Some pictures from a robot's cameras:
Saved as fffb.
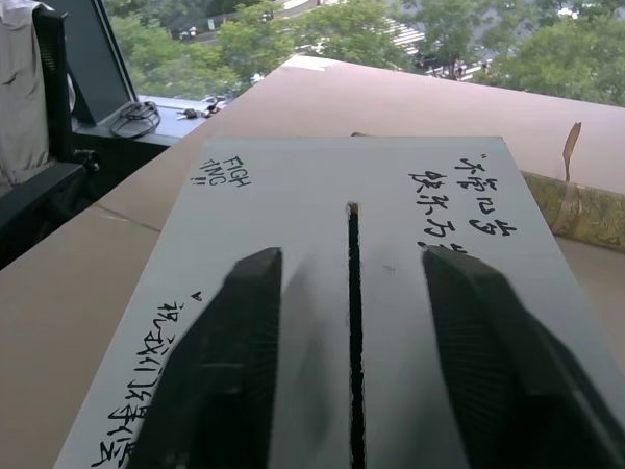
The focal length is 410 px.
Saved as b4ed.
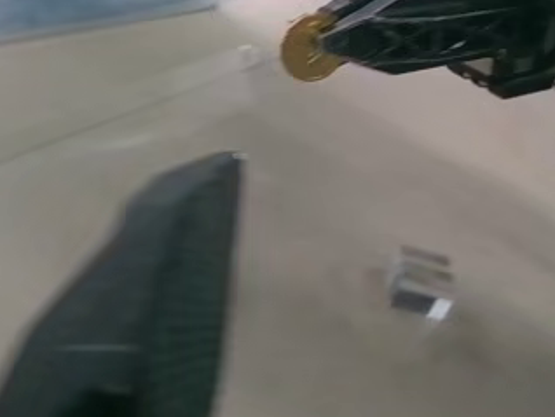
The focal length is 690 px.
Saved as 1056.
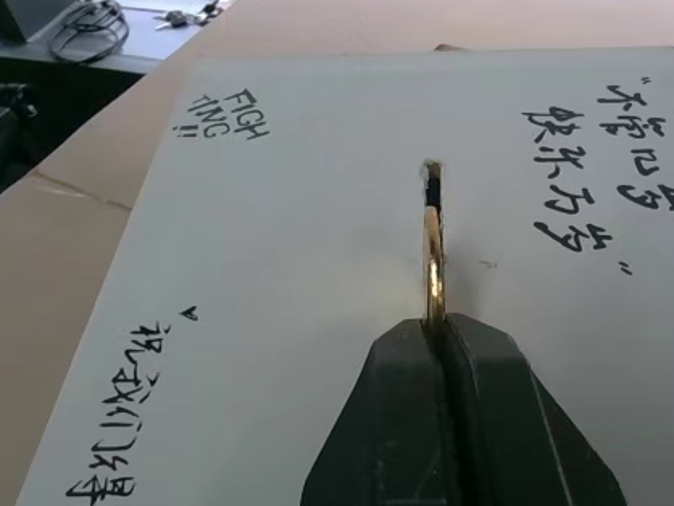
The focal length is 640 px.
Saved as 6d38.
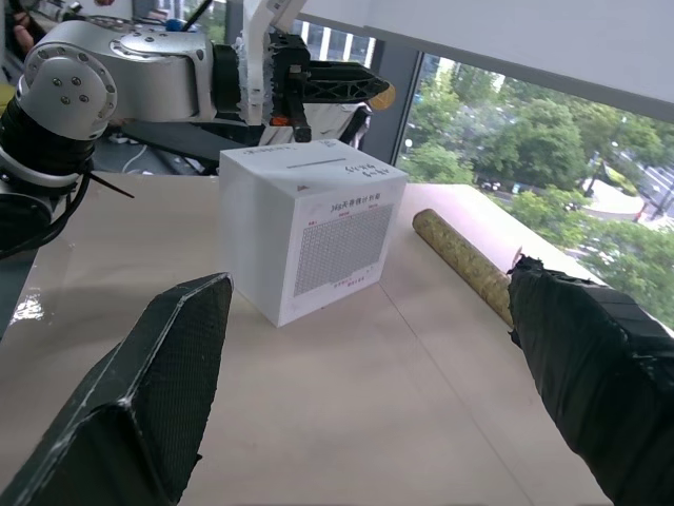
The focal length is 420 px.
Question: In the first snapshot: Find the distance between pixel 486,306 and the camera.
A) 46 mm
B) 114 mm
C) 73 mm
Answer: C

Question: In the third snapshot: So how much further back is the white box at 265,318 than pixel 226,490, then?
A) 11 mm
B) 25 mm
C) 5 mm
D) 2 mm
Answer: B

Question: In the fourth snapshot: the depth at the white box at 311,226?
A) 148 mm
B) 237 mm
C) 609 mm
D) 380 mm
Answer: D

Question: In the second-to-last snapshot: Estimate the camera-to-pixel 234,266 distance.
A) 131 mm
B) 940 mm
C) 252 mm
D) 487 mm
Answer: A

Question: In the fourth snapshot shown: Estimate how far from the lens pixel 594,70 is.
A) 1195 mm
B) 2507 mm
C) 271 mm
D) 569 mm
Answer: D

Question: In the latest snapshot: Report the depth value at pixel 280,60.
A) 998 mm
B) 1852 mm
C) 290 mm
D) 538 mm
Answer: C

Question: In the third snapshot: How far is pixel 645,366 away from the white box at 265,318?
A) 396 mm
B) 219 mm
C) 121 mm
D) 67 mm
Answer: D

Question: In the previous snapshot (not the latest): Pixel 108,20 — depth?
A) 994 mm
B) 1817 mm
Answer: A

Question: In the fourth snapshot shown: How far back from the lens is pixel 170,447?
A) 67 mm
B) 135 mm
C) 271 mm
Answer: A

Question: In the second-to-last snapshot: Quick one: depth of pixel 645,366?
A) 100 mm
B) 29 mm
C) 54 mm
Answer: A

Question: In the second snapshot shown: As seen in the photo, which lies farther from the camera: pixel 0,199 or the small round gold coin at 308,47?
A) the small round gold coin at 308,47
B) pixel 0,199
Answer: B

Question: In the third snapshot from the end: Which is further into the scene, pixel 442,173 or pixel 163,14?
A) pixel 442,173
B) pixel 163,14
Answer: B

